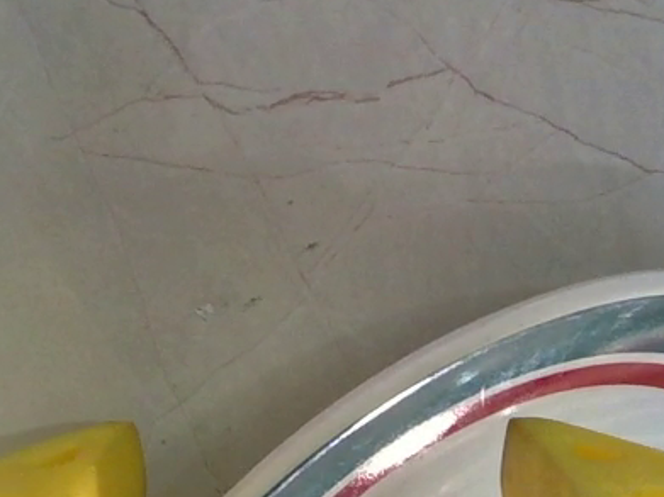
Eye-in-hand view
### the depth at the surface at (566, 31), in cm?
Close to 10.1 cm.

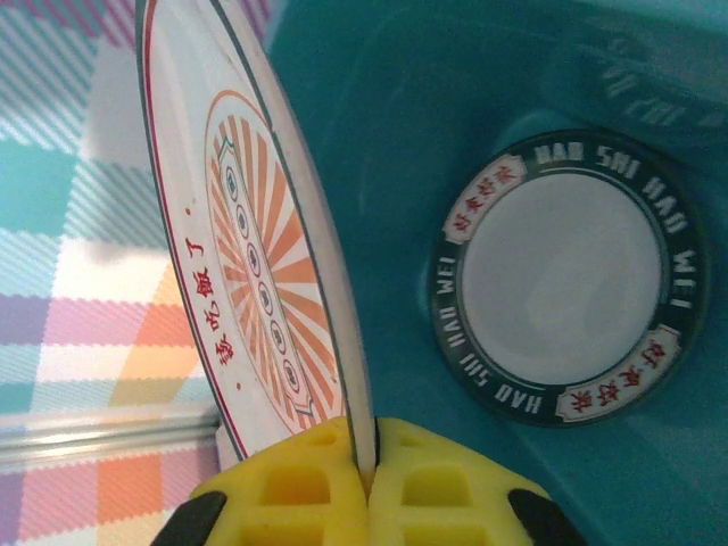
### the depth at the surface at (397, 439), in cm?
Close to 8.0 cm.

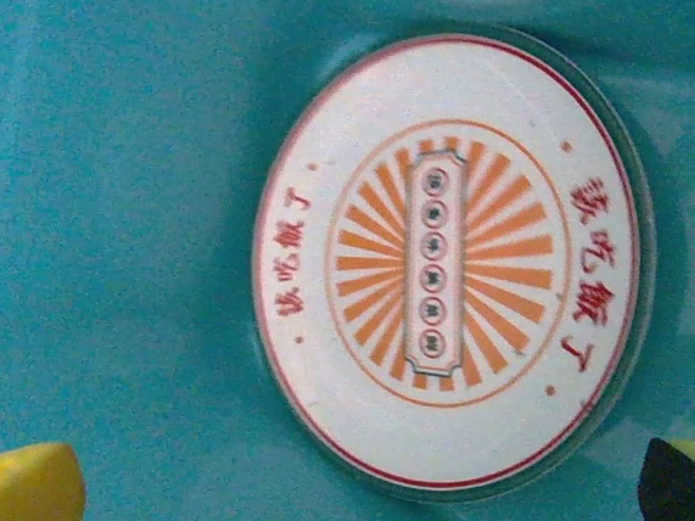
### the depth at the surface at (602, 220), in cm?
Close to 17.7 cm.

